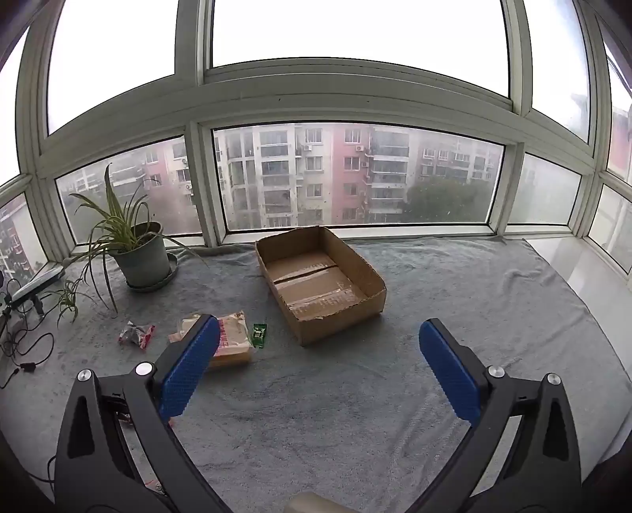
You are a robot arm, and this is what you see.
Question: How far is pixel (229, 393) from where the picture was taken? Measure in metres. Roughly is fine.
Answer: 0.29 m

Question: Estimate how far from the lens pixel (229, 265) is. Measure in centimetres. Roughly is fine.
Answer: 55 cm

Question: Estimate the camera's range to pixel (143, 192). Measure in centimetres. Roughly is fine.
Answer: 55 cm

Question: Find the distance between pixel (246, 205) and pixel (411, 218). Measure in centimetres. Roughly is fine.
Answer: 46 cm

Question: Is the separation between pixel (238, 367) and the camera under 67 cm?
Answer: yes

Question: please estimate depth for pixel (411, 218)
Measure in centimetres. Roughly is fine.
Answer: 67 cm

